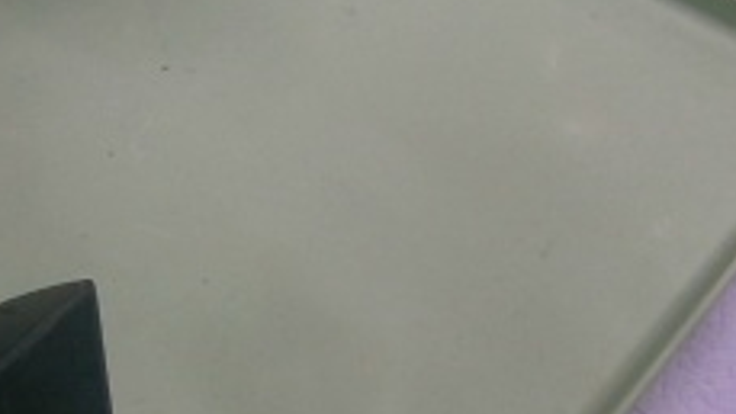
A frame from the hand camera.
Identify the one closer to the camera: point (x=406, y=386) or point (x=589, y=46).
Answer:
point (x=406, y=386)
Identify the one closer to the camera: point (x=445, y=136) or point (x=457, y=341).
Answer:
point (x=457, y=341)
Identify the one closer to the camera: point (x=650, y=367) or point (x=657, y=184).
Answer:
point (x=650, y=367)
